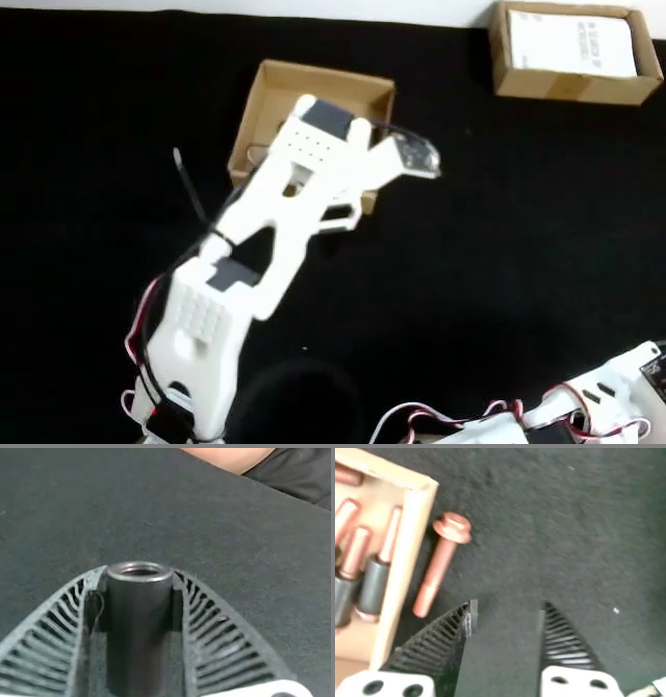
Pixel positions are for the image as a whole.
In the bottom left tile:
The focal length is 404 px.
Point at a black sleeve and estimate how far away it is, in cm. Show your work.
Location: (137, 622)
Edges: (104, 629), (170, 631)
Apparent span = √((170 - 104)² + (631 - 629)²) = 66 px
True span ≈ 2.0 cm
Distance from the camera = focal length · true span / apparent span = 404 · 2.0 / 66 = 12.2 cm
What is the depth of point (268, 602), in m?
0.287
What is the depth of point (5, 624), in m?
0.243
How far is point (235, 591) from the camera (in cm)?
29.1
